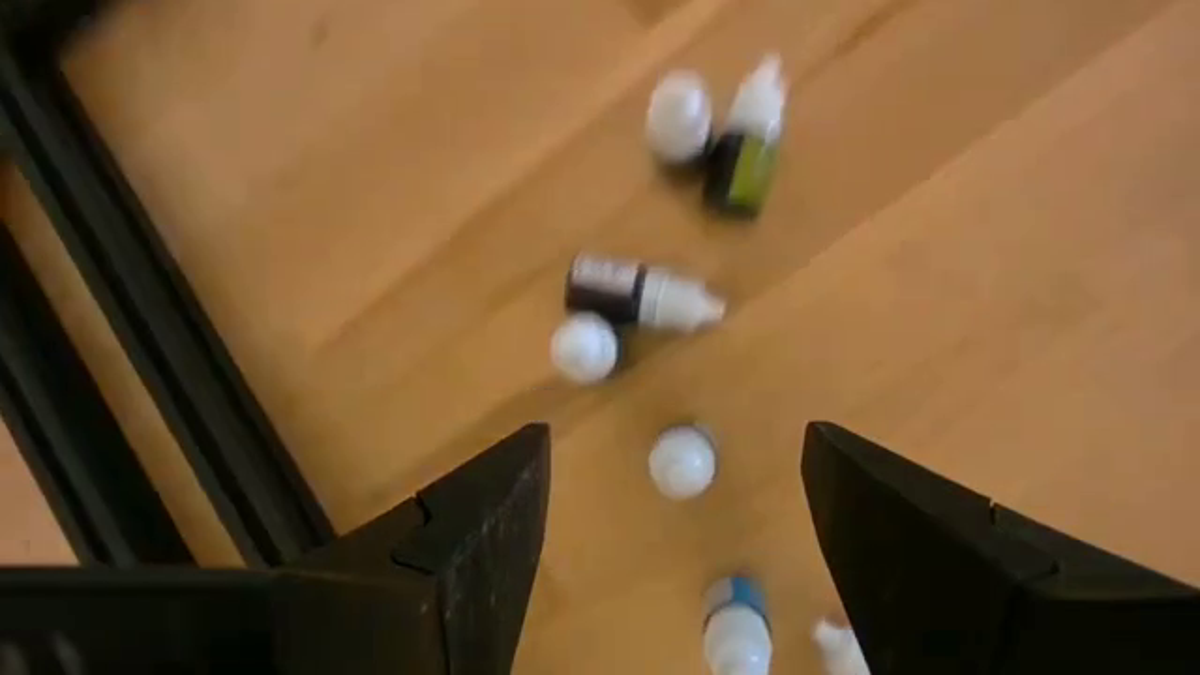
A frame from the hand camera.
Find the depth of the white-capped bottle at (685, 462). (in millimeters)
about 178 mm
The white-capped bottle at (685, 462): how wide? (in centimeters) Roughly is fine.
about 2 cm
